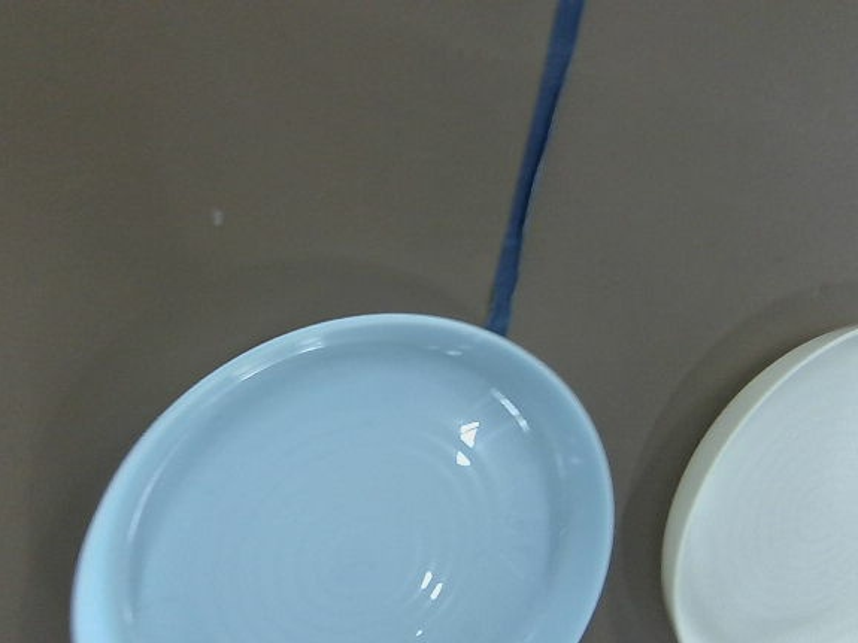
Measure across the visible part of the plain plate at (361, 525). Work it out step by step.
Physical size: about 18.5 cm
Opposite edges: (96, 515), (612, 515)
Size in the image = 612 - 96 = 516 px
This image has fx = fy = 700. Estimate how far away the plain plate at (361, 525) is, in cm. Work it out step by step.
Distance = focal length * physical size / size in the image = 700 * 18.5 / 516 = 25.1 cm
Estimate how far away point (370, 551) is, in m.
0.256
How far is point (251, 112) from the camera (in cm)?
21.3
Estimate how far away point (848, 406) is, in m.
0.302
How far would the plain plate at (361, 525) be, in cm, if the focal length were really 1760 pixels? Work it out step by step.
Distance = focal length * physical size / size in the image = 1760 * 18.5 / 516 = 63.1 cm
